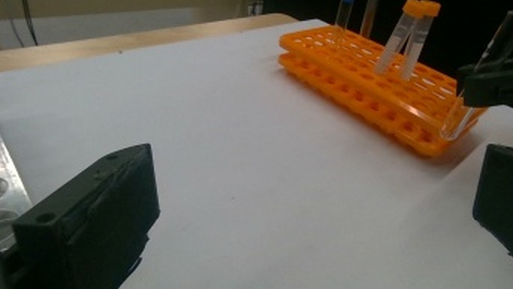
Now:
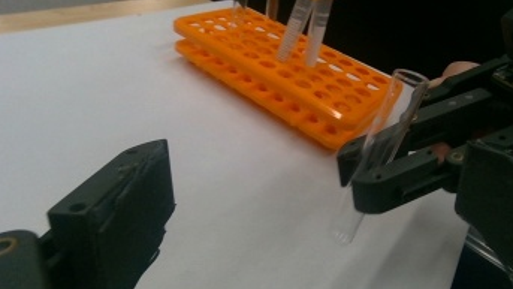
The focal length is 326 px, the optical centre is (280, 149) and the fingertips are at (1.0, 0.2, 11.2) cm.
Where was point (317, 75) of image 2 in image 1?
[412, 88]
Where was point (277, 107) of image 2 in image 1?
[373, 115]
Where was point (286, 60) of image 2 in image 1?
[383, 73]
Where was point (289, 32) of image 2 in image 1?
[389, 47]
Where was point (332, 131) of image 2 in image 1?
[427, 139]
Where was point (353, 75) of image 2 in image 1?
[446, 89]
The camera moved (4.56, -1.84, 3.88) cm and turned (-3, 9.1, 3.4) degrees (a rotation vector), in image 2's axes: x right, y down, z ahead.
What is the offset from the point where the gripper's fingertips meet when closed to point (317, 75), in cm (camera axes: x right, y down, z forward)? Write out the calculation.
Same point in image 1: (412, 88)
Lens distortion: small
With the camera's turn undone = (412, 88) rotated by (3, -9.1, -3.4) degrees = (352, 68)
Shift in x = 352 − 317 = 35 px
Pixels from centre = 352 − 280 = 72 px
Depth = (focal length × move right − pixels from centre × move ahead) / shift = (326 × 4.56 − 72 × 3.88) / 35 = (1486.56 − 279.36) / 35 = 1207.2 / 35 = 34.5 cm
Right of the camera = (x − centre x) × depth / focal length = (317 − 280) × 34.5 / 326 = 3.9 cm
Down from the camera = (y − centre y) × depth / focal length = (75 − 149) × 34.5 / 326 = -7.8 cm
Offset = (right, down, depth) − fingertips = (3.9, -7.8, 34.5) − (1.0, 0.2, 11.2) = (2.9, -8.0, 23.3) cm
Between the fingers? no
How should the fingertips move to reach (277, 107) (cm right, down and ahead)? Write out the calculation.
Same point in image 1: (373, 115)
Lens distortion: small
With the camera's turn undone = (373, 115) rotated by (3, -9.1, -3.4) degrees = (317, 95)
Shift in x = 317 − 277 = 40 px
Pixels from centre = 317 − 280 = 37 px
Depth = (focal length × move right − pixels from centre × move ahead) / shift = (326 × 4.56 − 37 × 3.88) / 40 = (1486.56 − 143.56) / 40 = 1343 / 40 = 33.6 cm
Right of the camera = (x − centre x) × depth / focal length = (277 − 280) × 33.6 / 326 = -0.3 cm
Down from the camera = (y − centre y) × depth / focal length = (107 − 149) × 33.6 / 326 = -4.3 cm
Offset = (right, down, depth) − fingertips = (-0.3, -4.3, 33.6) − (1.0, 0.2, 11.2) = (-1.3, -4.5, 22.4) cm
Between the fingers? no
